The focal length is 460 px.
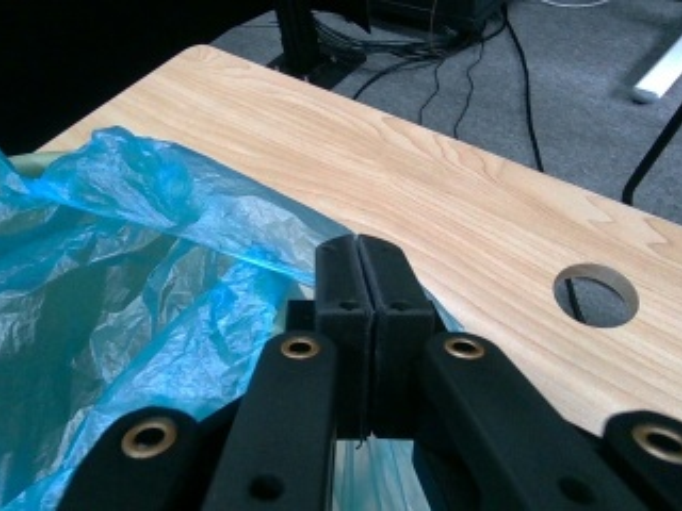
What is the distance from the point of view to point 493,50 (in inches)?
60.50

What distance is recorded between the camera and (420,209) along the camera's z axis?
1.244ft

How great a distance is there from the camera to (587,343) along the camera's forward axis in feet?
0.974

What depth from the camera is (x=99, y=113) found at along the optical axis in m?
0.536

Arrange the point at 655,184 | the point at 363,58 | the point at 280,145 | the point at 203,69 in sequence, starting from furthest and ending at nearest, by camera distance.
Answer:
the point at 363,58, the point at 655,184, the point at 203,69, the point at 280,145

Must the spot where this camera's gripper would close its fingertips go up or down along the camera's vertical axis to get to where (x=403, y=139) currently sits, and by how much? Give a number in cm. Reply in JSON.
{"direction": "up", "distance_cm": 11.6}

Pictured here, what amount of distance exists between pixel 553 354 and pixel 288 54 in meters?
1.462

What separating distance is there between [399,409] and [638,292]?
294mm

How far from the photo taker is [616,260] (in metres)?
0.330

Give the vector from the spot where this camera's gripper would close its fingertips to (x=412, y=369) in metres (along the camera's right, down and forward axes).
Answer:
(0.012, 0.011, -0.032)

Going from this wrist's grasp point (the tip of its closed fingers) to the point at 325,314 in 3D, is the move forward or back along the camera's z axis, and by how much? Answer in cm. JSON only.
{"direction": "back", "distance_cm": 3.4}

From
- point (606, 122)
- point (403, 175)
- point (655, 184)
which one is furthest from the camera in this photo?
point (606, 122)

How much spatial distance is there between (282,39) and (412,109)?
0.502 metres

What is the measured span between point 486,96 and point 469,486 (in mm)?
1483

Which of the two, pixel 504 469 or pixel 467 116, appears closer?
pixel 504 469

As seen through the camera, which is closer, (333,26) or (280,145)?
(280,145)

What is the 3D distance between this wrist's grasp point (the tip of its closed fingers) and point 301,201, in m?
0.298

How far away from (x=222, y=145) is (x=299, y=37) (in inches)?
46.15

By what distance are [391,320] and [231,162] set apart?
399mm

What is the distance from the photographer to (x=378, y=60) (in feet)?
5.231

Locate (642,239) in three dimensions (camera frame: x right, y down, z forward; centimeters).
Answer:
(21.0, -1.1, 33.7)

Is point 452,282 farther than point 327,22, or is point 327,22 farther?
point 327,22

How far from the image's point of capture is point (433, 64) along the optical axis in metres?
1.532

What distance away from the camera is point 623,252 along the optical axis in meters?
0.333

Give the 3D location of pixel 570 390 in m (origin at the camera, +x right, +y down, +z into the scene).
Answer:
(0.134, 0.080, 0.281)

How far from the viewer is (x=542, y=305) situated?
316 mm

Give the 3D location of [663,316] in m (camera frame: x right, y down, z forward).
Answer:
(0.200, 0.038, 0.302)
